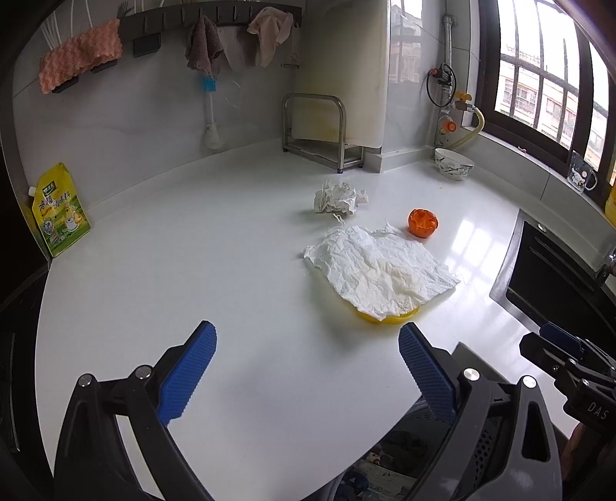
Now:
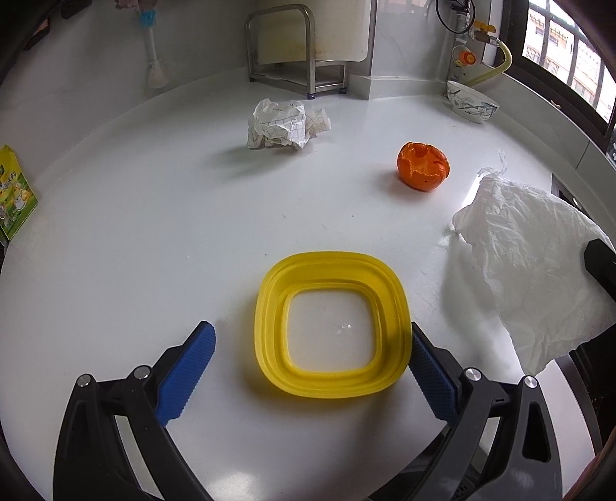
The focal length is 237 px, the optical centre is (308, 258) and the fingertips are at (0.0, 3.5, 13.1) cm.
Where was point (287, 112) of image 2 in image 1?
[348, 193]
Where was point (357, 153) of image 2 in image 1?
[382, 216]
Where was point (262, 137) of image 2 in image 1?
[326, 205]
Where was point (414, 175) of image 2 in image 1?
[418, 229]
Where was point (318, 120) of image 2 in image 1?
[361, 196]
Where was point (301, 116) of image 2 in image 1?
[354, 195]
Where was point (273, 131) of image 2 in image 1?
[339, 204]
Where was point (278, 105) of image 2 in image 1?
[340, 186]
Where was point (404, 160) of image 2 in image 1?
[412, 221]
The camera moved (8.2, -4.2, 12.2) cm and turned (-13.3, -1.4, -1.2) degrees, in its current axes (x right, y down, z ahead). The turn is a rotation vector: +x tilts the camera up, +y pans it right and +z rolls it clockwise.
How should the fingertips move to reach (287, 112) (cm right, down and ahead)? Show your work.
Match in image 1: (348, 193)
Lens distortion: too large to triangulate
Depth: about 16.7 cm
Right of the camera: about -1.7 cm
Down from the camera: about -12.0 cm
From the fingertips = (right, down, depth) - fingertips = (-1.7, -12.0, 16.7) - (0.0, 3.5, 13.1) = (-1.7, -15.5, 3.6) cm
If I closed now, would that point be between the fingertips? no
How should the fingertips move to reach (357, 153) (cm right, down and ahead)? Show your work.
Match in image 1: (382, 216)
Lens distortion: too large to triangulate
Depth: about 21.3 cm
Right of the camera: about 4.9 cm
Down from the camera: about -10.3 cm
From the fingertips = (right, down, depth) - fingertips = (4.9, -10.3, 21.3) - (0.0, 3.5, 13.1) = (4.9, -13.8, 8.2) cm
If I closed now, would that point be between the fingertips? no
